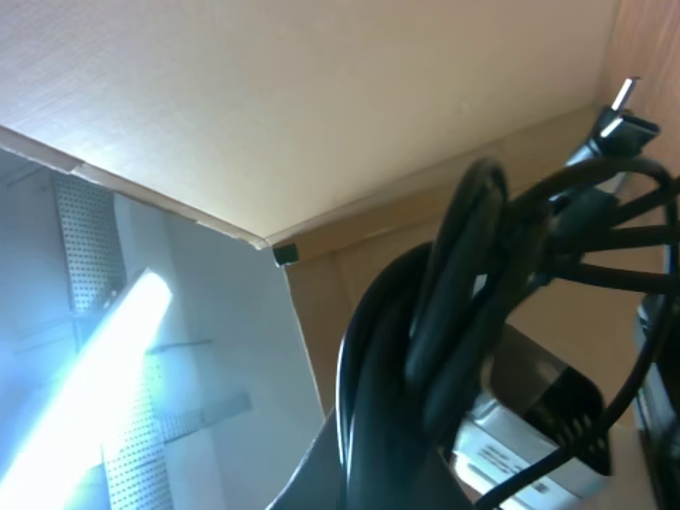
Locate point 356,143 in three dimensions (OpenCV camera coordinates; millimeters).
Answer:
(30, -195, 807)

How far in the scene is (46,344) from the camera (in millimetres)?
2449

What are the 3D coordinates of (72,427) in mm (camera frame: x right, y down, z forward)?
(-1059, 687, 1910)

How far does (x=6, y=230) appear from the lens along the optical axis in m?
2.625

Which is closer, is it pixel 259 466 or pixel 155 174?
pixel 155 174

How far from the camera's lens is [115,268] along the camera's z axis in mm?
2746

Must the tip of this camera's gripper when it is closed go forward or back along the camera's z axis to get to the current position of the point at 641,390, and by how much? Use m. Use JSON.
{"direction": "forward", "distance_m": 0.063}

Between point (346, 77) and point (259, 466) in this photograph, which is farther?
point (259, 466)

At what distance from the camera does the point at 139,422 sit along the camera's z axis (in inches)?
102.46

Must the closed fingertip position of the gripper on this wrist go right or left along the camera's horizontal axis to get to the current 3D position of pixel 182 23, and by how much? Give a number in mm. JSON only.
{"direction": "left", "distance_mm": 170}

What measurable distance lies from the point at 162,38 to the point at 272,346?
7.676 ft

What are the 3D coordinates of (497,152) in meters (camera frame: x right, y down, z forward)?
(0.316, -0.205, 0.891)

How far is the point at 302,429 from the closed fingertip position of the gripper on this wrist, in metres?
2.632

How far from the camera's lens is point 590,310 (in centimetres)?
79.5

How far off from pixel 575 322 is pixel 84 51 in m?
0.831

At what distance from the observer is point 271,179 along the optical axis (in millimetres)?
859

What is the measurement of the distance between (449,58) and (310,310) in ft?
2.063

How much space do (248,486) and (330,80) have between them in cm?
255.3

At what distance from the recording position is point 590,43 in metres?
0.660

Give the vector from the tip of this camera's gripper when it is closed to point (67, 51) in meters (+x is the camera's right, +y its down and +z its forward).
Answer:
(-0.288, -0.245, 0.400)

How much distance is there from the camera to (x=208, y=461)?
2.716 metres

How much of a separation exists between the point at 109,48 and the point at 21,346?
8.147ft

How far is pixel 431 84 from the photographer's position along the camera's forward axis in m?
0.683

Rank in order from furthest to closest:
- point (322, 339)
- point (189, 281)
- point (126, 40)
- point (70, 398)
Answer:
point (189, 281) > point (70, 398) > point (322, 339) > point (126, 40)

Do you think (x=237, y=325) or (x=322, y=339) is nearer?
(x=322, y=339)

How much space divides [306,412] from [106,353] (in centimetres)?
106.5

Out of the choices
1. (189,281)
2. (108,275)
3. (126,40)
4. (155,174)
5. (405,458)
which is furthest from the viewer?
(189,281)
